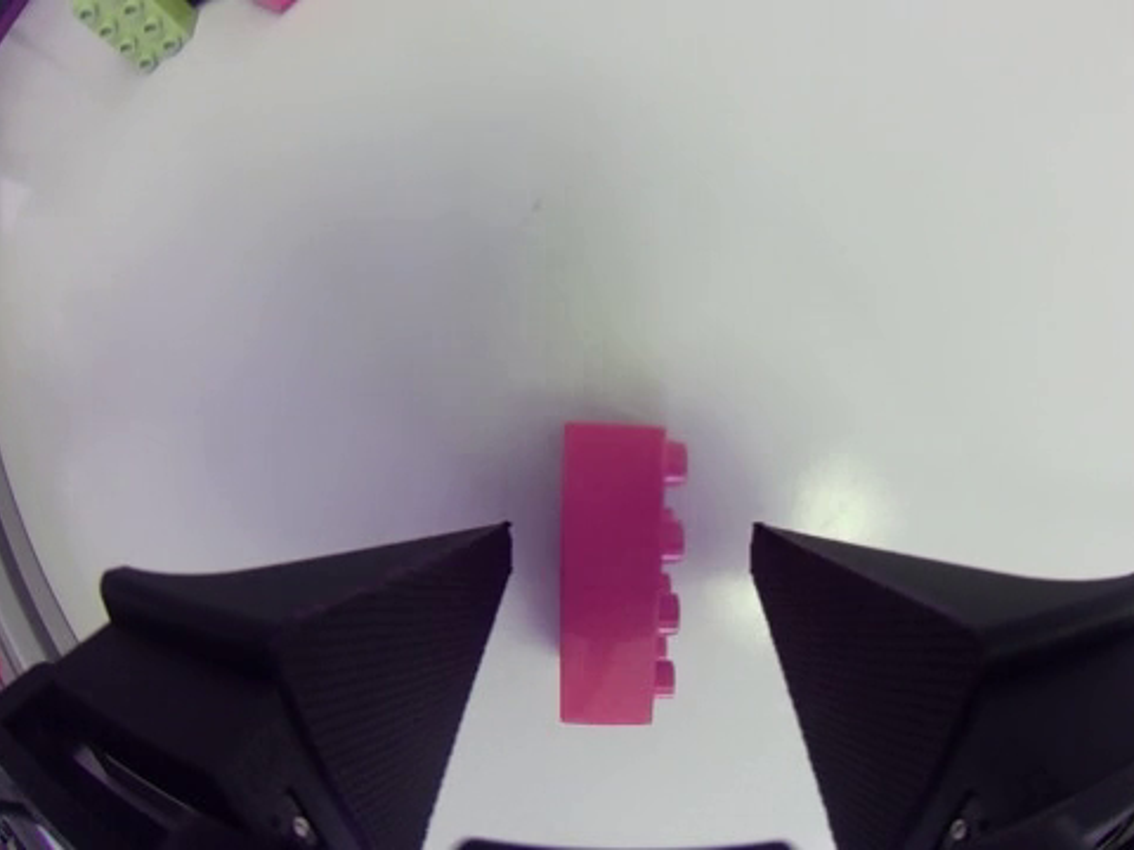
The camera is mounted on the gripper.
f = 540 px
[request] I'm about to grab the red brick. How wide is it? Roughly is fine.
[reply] 21 mm
